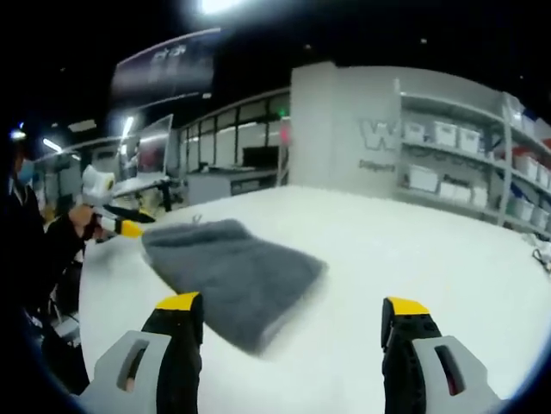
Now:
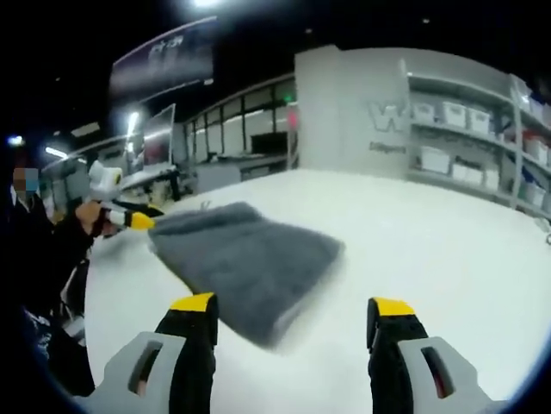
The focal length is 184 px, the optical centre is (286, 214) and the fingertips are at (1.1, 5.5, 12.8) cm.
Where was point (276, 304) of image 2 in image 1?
[262, 317]
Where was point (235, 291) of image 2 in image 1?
[224, 303]
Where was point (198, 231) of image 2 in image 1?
[189, 245]
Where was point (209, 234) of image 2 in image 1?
[200, 249]
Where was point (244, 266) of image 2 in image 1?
[233, 281]
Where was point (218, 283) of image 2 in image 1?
[208, 294]
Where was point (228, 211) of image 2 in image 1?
[219, 228]
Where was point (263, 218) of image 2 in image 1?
[251, 236]
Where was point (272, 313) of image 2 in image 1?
[258, 325]
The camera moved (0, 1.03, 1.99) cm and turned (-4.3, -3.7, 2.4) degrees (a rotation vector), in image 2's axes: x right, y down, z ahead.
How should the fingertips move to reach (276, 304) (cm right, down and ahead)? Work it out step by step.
In image 1: (262, 317)
Lens distortion: too large to triangulate
Depth by eye ~ 16.0 cm
Right of the camera ~ -0.9 cm
Down from the camera ~ 8.6 cm
Offset = (right, down, depth) - fingertips = (-0.9, 8.6, 16.0) - (1.1, 5.5, 12.8) = (-2.0, 3.1, 3.2) cm
Between the fingers? no
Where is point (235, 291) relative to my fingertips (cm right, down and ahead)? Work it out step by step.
In image 1: (224, 303)
Lens distortion: too large to triangulate
Depth by eye ~ 17.8 cm
Right of the camera ~ -5.4 cm
Down from the camera ~ 8.1 cm
Offset = (right, down, depth) - fingertips = (-5.4, 8.1, 17.8) - (1.1, 5.5, 12.8) = (-6.5, 2.6, 5.0) cm
Between the fingers? no
